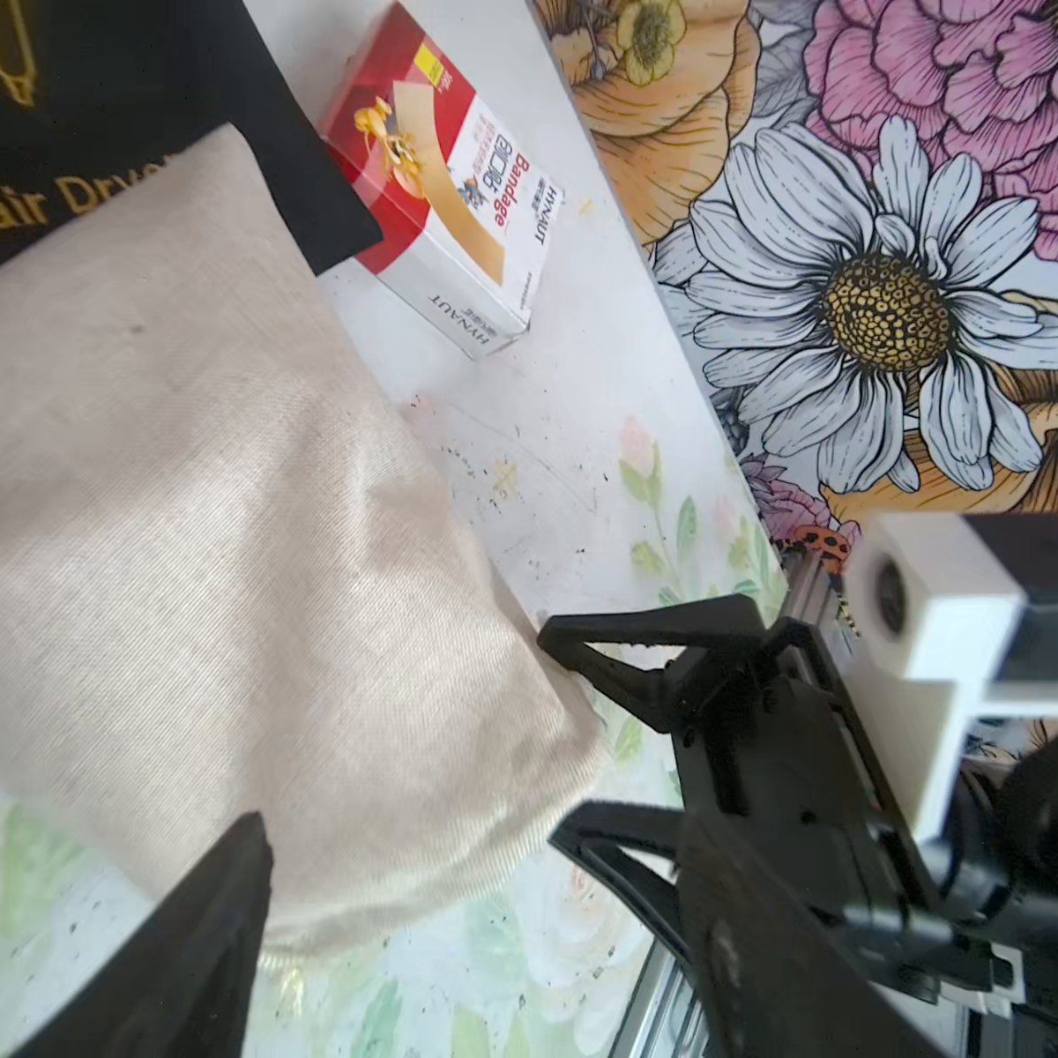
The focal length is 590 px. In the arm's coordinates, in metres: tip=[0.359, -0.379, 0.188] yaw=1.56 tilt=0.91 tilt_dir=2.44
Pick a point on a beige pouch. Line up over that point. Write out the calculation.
Beige pouch: pixel (93, 519)
Spot straight below the gripper: (259, 751)
Gap right in the picture ≈ -0.047 m
Gap up in the picture ≈ 0.059 m
Picture right, in the arm's axes = (cos(yaw), sin(yaw)) = (cos(1.56), sin(1.56)) = (0.011, 1.000)
Picture up, in the arm's axes = (-sin(yaw), cos(yaw)) = (-1.000, 0.011)
Move = gap right × picture right + gap up × picture up = -0.047 × (0.011, 1.000) + 0.059 × (-1.000, 0.011) = (-0.060, -0.046) m
New position = tip + move = (0.359, -0.379) + (-0.060, -0.046) = (0.299, -0.425) m
Length of the move = √((-0.060)² + (-0.046)²) = 0.076 m
Lined up to begin with (within 0.02 m)? 0.076 ≥ 0.02, so no
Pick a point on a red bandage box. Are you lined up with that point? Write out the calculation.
Red bandage box: pixel (464, 204)
Spot straight below the gripper: (259, 751)
Gap right in the picture ≈ 0.105 m
Gap up in the picture ≈ 0.240 m
Picture right, in the arm's axes = (cos(yaw), sin(yaw)) = (cos(1.56), sin(1.56)) = (0.011, 1.000)
Picture up, in the arm's axes = (-sin(yaw), cos(yaw)) = (-1.000, 0.011)
Move = gap right × picture right + gap up × picture up = 0.105 × (0.011, 1.000) + 0.240 × (-1.000, 0.011) = (-0.239, 0.108) m
New position = tip + move = (0.359, -0.379) + (-0.239, 0.108) = (0.120, -0.271) m
Length of the move = √((-0.239)² + 0.108²) = 0.262 m
Lined up (within 0.02 m)? 0.262 ≥ 0.02, so no
